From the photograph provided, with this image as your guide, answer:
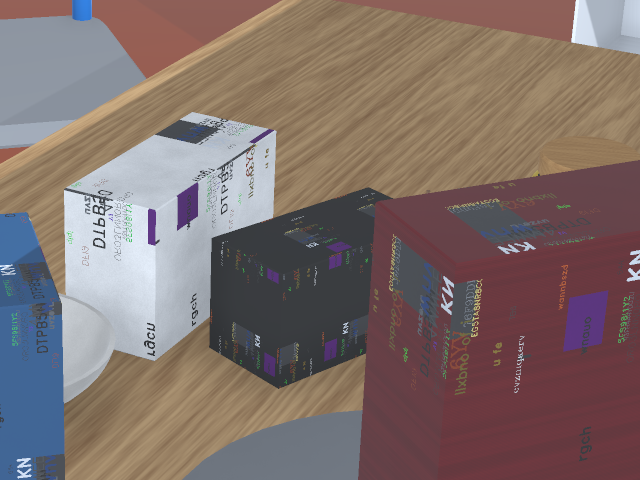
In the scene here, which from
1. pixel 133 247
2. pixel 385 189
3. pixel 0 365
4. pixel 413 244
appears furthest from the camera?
pixel 385 189

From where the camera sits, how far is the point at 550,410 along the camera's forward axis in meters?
0.594

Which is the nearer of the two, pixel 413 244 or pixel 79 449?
pixel 413 244

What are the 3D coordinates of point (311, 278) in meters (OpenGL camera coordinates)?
(-0.005, -0.022, -1.021)

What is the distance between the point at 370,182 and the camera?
1.329 metres

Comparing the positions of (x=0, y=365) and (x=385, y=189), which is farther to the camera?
(x=385, y=189)

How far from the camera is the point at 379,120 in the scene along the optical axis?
4.757 ft

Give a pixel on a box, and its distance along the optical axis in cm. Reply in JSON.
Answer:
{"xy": [164, 226], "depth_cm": 103.1}

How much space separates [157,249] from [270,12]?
2.347 feet

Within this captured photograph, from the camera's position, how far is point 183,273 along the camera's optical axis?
106.7 centimetres

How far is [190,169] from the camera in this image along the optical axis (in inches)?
42.35

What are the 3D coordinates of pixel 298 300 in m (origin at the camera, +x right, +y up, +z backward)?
(-0.013, -0.035, -1.020)

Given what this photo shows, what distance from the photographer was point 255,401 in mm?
1021

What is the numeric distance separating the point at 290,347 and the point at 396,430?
42.6cm

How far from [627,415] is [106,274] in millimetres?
500

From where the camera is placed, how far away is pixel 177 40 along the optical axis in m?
3.871

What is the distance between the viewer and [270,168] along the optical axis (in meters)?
1.148

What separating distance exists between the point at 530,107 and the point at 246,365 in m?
0.530
